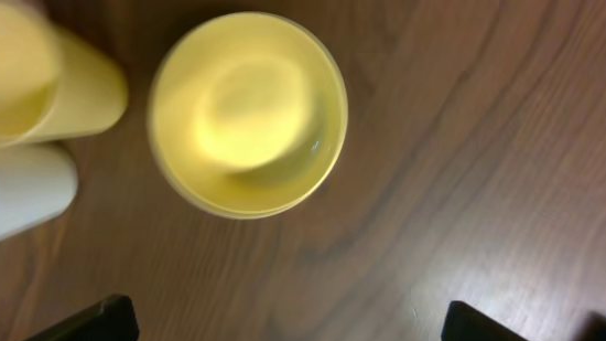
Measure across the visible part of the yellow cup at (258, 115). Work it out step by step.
Physical span ≈ 12.7 cm
Edges: (149, 115), (346, 115)
Span in pixels = 346 - 149 = 197 px
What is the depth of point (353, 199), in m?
0.26
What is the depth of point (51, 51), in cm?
18.8
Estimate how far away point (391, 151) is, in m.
0.25
